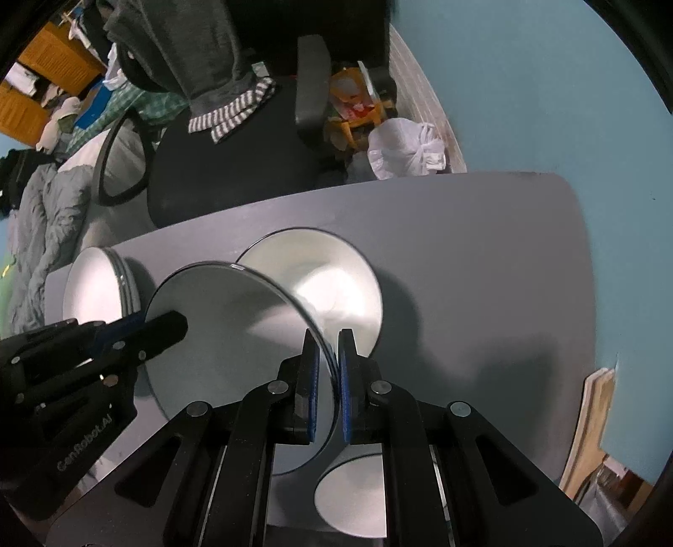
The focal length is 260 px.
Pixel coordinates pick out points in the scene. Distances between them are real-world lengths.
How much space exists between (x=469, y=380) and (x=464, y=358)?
23 millimetres

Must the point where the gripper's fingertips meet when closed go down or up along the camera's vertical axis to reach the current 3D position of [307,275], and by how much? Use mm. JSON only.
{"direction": "up", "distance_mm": 34}

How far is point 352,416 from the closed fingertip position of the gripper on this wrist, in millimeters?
62

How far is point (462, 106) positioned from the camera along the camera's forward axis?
1.305 ft

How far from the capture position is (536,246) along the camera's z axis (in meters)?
0.19

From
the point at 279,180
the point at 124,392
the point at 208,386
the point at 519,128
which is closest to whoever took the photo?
the point at 124,392

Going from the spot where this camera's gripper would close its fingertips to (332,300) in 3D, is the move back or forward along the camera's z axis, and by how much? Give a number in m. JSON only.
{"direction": "forward", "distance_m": 0.063}

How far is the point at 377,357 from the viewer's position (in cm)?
20.9

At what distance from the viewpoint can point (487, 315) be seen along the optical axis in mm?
196

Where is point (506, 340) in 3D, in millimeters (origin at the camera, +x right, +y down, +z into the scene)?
(164, 61, 190)

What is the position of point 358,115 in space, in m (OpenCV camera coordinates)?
(0.093, -0.454, 0.647)

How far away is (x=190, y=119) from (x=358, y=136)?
0.47 meters

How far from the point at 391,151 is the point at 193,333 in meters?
0.59

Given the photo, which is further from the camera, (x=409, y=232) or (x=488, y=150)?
(x=488, y=150)

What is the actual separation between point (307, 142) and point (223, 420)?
1.237 ft

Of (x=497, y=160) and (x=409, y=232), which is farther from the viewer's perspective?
(x=497, y=160)

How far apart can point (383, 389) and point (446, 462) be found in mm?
32

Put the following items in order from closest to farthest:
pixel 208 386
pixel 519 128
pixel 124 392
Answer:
pixel 124 392 < pixel 208 386 < pixel 519 128

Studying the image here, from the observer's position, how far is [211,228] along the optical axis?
0.25m

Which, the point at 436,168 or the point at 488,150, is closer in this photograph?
the point at 488,150

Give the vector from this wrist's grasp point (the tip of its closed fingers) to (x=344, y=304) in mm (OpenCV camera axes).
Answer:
(12, -14, 59)

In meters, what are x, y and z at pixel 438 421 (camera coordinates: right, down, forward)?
(0.034, 0.045, 0.064)

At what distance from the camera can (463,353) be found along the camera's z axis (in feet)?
0.64

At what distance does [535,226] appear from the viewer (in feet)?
0.63

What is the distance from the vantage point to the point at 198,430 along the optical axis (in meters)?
0.06

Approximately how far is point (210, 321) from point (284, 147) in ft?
1.47

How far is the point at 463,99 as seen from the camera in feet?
1.25
